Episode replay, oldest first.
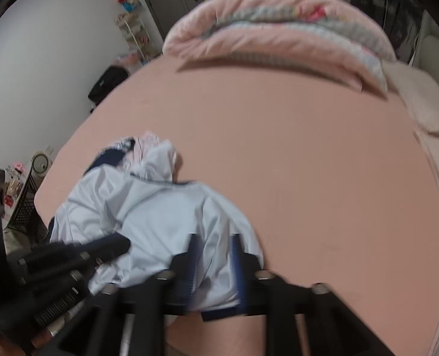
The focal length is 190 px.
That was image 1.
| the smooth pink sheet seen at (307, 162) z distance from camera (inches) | 13.5 |
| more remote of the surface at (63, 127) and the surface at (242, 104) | surface at (63, 127) |
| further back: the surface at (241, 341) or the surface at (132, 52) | surface at (132, 52) |
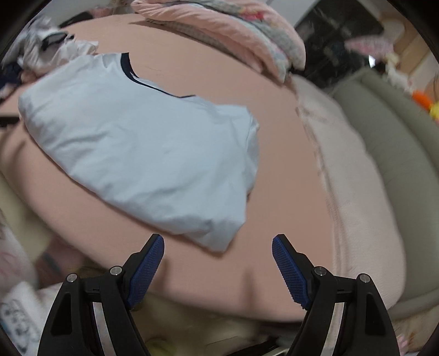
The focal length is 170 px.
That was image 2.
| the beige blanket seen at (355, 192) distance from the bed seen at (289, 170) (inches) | 7.5 |
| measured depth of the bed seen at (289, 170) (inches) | 12.5 |
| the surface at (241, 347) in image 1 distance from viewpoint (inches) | 7.3 |
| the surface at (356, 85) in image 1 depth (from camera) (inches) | 17.6 |
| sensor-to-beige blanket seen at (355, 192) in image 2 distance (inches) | 12.2 |
